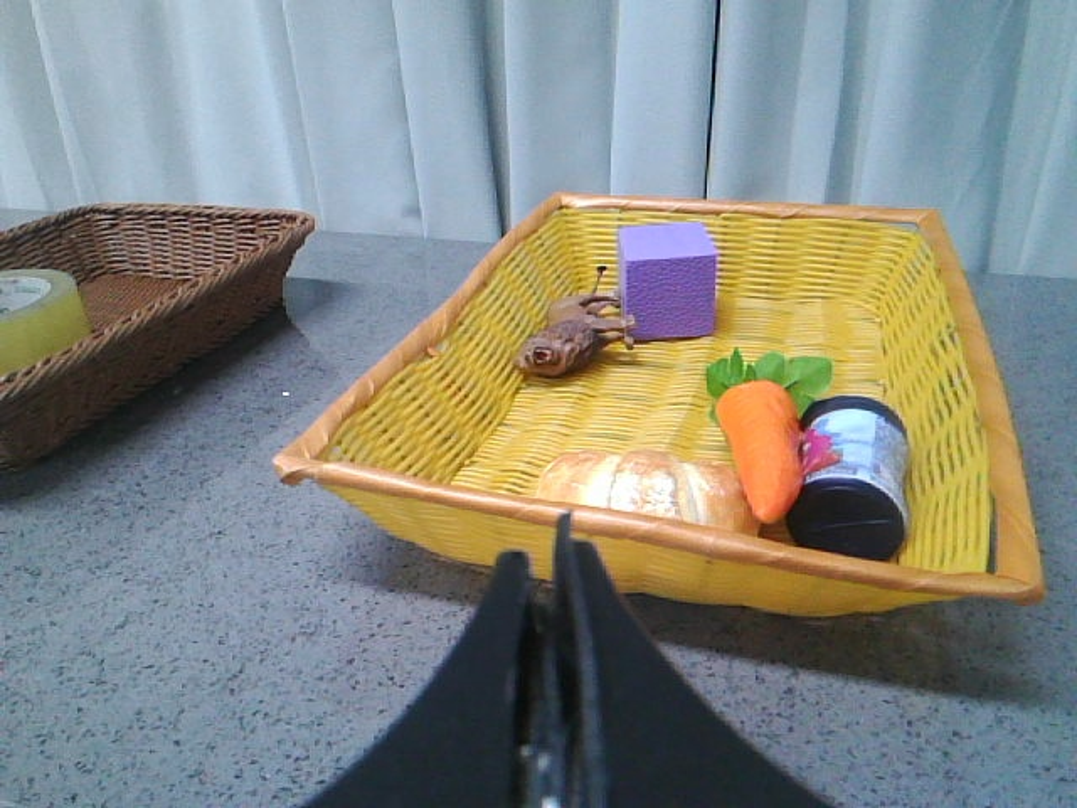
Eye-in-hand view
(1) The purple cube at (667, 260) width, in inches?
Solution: 2.5 in.
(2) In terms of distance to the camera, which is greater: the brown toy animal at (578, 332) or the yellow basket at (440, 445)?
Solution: The brown toy animal.
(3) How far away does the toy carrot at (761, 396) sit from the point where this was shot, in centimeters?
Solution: 40.7 cm.
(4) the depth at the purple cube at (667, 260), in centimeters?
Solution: 53.6 cm.
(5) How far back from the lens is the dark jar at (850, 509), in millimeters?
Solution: 345 mm.
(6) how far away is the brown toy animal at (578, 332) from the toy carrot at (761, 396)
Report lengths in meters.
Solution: 0.148 m.
